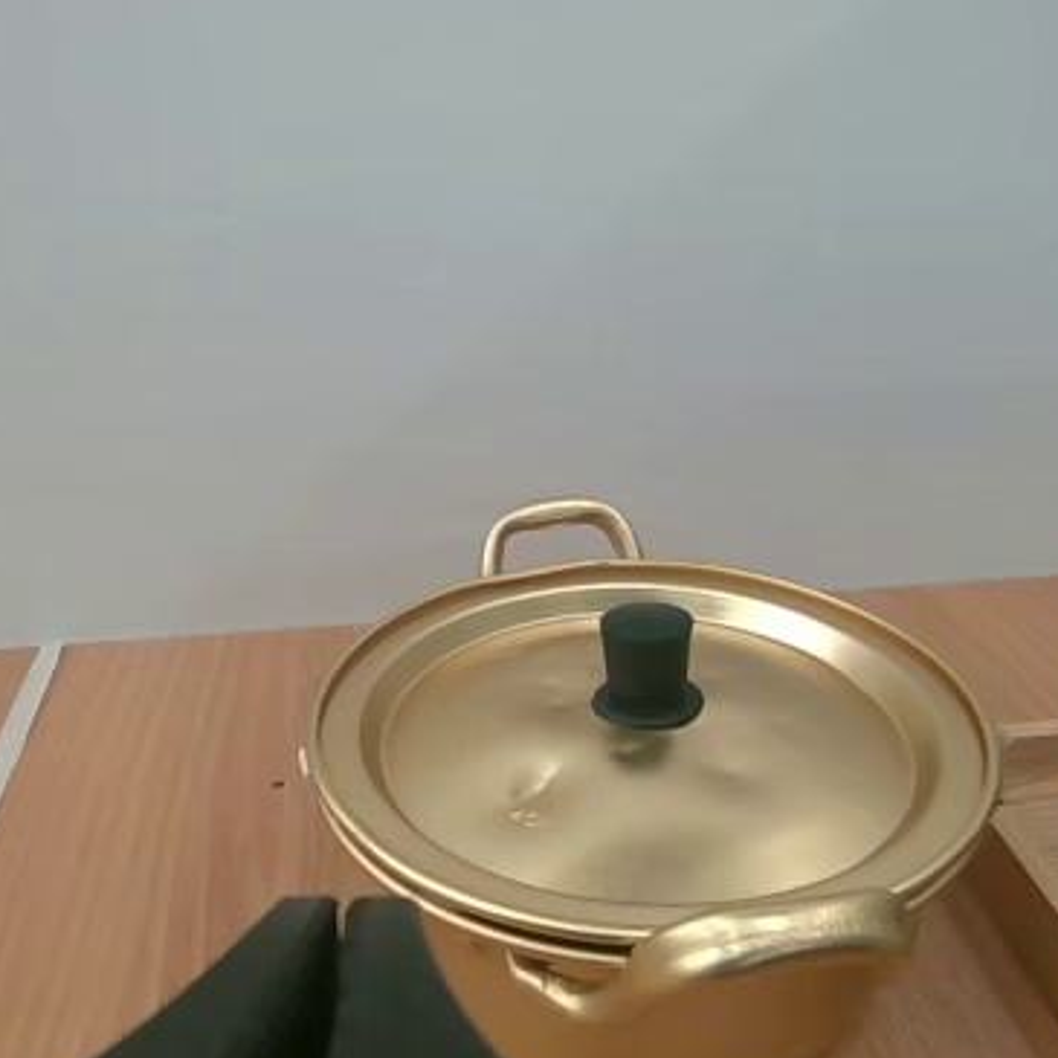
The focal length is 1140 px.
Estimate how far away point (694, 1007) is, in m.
0.23
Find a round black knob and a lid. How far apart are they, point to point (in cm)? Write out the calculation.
Round black knob: pixel (650, 697), depth ≈ 27.6 cm
Lid: pixel (610, 749), depth ≈ 27.0 cm
Gap across the image ≈ 1.6 cm
Depth gap = 27.6 - 27.0 = 0.6 cm
Straight-line distance = √(gap across the image² + depth gap²) = √(1.6² + 0.6²) = 1.7 cm
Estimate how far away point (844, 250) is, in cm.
43.2
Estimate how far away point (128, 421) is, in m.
0.45
